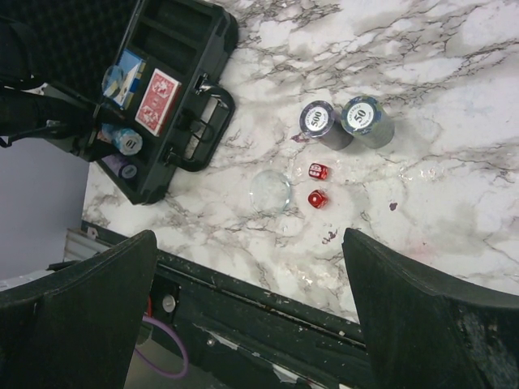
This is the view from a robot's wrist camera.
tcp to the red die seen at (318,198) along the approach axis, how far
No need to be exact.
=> 0.16 m or so.
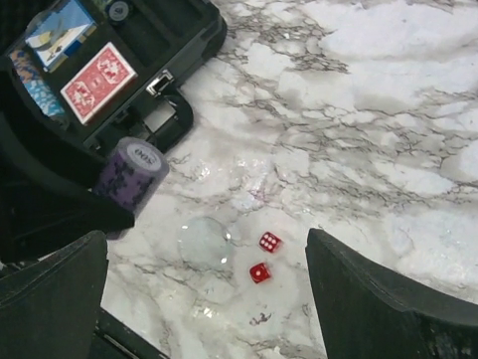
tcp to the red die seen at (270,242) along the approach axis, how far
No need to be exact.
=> 0.14 m or so.
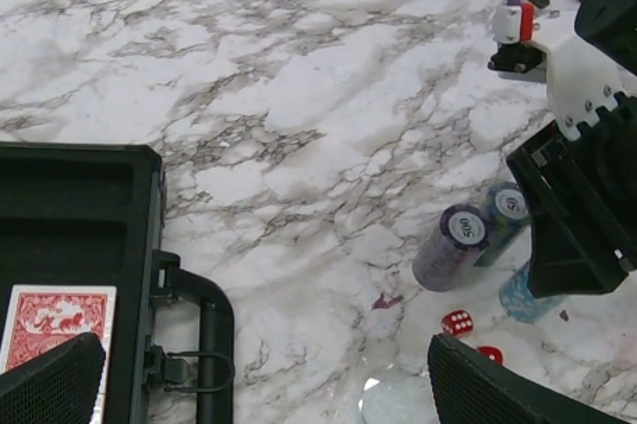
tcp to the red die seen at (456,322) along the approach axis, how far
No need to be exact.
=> 0.16 m or so.
